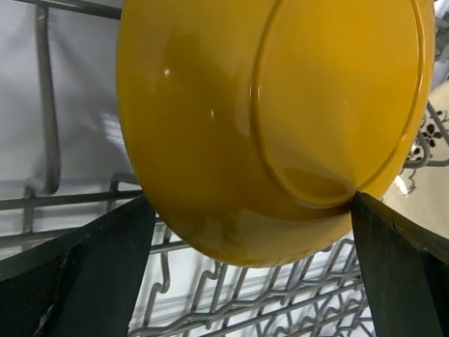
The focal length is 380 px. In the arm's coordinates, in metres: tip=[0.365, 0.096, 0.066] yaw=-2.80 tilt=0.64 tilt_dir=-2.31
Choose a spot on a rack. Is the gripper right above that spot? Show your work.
Rack: at (294, 321)
Spot straight below the gripper: (252, 199)
Offset right in the picture ≈ 0.060 m
Offset up in the picture ≈ -0.188 m
Picture right, in the arm's axes = (cos(yaw), sin(yaw)) = (cos(-2.80), sin(-2.80)) = (-0.942, -0.335)
Picture up, in the arm's axes = (-sin(yaw), cos(yaw)) = (0.335, -0.942)
Move = offset right × picture right + offset up × picture up = 0.060 × (-0.942, -0.335) + (-0.188) × (0.335, -0.942) = (-0.119, 0.157) m
Goal = tip + move = (0.365, 0.096) + (-0.119, 0.157) = (0.246, 0.253) m
Distance to move = √((-0.119)² + 0.157²) = 0.197 m
Lined up (within 0.02 m)? 0.197 ≥ 0.02, so no
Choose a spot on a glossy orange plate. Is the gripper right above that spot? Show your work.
Glossy orange plate: at (277, 41)
Spot straight below the gripper: (252, 199)
Offset right in the picture ≈ 0.003 m
Offset up in the picture ≈ 0.066 m
Picture right, in the arm's axes = (cos(yaw), sin(yaw)) = (cos(-2.80), sin(-2.80)) = (-0.942, -0.335)
Picture up, in the arm's axes = (-sin(yaw), cos(yaw)) = (0.335, -0.942)
Move = offset right × picture right + offset up × picture up = 0.003 × (-0.942, -0.335) + 0.066 × (0.335, -0.942) = (0.019, -0.063) m
Goal = tip + move = (0.365, 0.096) + (0.019, -0.063) = (0.384, 0.033) m
Distance to move = √(0.019² + (-0.063)²) = 0.066 m
Lined up (within 0.02 m)? 0.066 ≥ 0.02, so no
